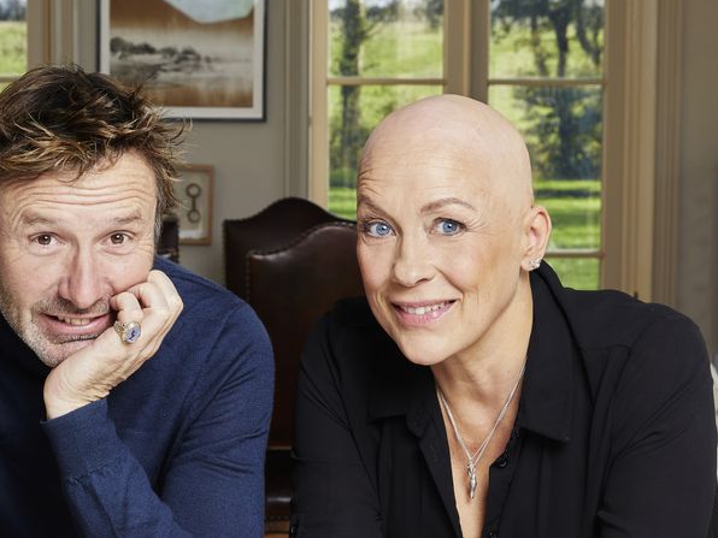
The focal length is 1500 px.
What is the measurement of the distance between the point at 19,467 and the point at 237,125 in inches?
169

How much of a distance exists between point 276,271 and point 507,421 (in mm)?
1989

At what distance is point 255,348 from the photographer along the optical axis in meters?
1.73

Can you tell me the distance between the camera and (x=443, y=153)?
1579 mm

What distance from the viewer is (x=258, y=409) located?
171 cm

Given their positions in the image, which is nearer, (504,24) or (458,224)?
(458,224)

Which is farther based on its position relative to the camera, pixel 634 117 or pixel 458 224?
pixel 634 117

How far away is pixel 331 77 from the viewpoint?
617 cm

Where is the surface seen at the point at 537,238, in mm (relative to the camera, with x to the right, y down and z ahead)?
(198, -33, 1688)

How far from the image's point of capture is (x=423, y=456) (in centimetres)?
171

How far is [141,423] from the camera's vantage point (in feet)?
5.58

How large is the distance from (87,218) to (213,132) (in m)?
4.38

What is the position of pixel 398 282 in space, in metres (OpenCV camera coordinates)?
(0.04, 0.01, 1.57)

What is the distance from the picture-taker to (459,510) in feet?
5.70

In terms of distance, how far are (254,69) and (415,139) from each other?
4.39 m

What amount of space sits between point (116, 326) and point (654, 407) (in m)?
0.59

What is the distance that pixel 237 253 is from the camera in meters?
5.18

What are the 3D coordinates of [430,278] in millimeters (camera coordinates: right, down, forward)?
(74, 10, 1576)

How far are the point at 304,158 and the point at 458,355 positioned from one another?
168 inches

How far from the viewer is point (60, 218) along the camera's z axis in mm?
1559
